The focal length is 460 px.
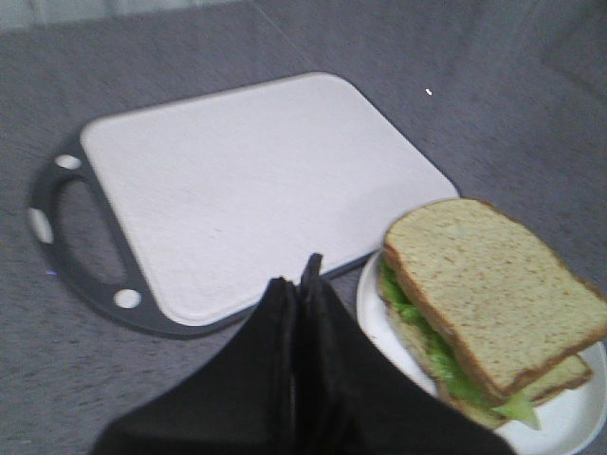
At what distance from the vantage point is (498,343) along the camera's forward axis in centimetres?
28.8

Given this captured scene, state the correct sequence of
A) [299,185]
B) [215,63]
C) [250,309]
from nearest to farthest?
1. [250,309]
2. [299,185]
3. [215,63]

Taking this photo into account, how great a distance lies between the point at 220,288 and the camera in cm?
35.1

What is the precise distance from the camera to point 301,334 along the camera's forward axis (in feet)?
0.382

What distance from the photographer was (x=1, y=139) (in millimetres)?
425

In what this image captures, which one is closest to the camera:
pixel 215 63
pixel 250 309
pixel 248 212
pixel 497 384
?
pixel 497 384

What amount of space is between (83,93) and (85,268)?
0.225 meters

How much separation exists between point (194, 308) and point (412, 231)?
0.169 metres

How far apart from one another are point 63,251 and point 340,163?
25.6 centimetres

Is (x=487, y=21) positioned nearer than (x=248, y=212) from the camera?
No

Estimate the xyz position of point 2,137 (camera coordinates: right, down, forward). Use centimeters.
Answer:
(-27.5, -6.3, 42.7)

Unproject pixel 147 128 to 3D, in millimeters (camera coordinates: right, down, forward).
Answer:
(-153, -76, 455)

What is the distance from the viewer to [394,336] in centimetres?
34.6

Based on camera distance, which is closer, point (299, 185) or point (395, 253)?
point (395, 253)

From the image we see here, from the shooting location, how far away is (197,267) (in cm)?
36.0

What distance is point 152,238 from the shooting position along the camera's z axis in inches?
14.63

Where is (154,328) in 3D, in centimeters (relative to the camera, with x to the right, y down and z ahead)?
(-10.4, 8.4, 32.3)

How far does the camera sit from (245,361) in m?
0.079

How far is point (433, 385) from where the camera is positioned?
0.325m

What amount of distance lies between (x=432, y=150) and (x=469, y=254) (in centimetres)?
20.1

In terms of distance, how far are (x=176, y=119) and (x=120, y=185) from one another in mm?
101

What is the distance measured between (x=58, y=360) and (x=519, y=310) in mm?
301
